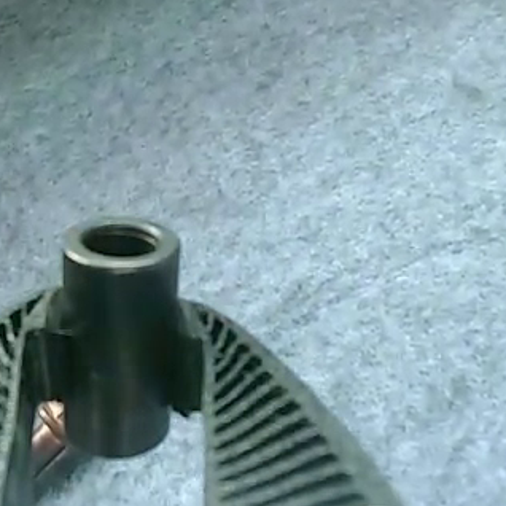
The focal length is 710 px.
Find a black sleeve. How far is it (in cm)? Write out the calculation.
Location: (121, 390)
Edge pixels: (120, 220), (120, 457)
Size in pixels = 457 - 220 = 237 px
Real size ≈ 3.7 cm
Depth = focal length × real size / size in pixels = 710 × 3.7 / 237 = 11.1 cm
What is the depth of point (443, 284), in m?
0.20
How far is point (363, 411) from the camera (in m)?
0.19
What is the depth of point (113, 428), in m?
0.11
